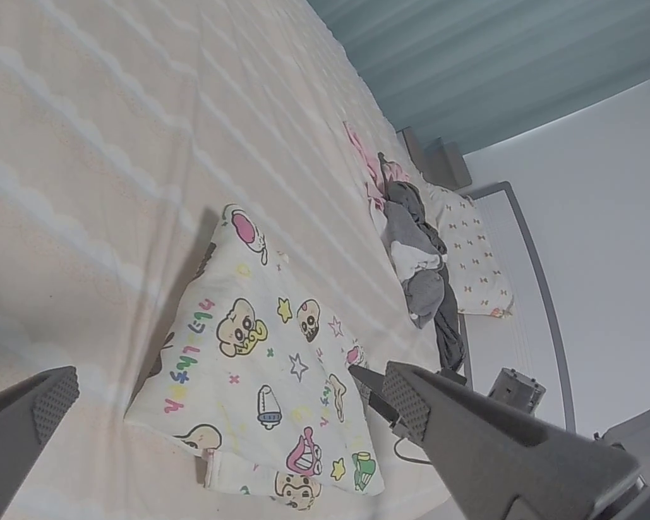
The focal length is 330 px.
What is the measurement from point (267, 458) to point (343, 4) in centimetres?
156.5

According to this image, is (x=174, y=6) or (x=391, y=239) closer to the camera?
(x=174, y=6)

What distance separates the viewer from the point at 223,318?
0.720ft

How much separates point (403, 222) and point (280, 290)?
21.00 inches

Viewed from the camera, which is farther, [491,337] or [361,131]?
[491,337]

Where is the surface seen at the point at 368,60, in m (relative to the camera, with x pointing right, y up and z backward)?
(0.259, 0.950, -1.455)

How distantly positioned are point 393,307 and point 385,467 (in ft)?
1.096

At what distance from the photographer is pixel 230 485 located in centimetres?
22.2

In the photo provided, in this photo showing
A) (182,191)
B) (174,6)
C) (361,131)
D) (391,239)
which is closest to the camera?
(182,191)

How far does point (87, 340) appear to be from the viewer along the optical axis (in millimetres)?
165

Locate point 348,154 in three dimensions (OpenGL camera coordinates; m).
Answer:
(0.058, 0.231, -0.716)

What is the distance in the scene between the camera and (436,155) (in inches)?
81.27

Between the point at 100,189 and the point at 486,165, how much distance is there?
2207 millimetres

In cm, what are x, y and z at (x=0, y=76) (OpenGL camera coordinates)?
(-21.0, 12.0, -12.4)

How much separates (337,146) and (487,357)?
1325mm

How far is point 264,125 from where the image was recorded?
42.6 centimetres

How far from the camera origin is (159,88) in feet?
0.855

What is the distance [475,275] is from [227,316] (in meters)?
1.499

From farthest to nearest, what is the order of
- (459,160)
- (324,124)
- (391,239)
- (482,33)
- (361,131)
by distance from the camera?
(459,160) > (482,33) > (361,131) > (391,239) > (324,124)

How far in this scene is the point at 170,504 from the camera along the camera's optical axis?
0.613 ft

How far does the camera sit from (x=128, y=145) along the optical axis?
219mm

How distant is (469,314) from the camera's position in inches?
64.98
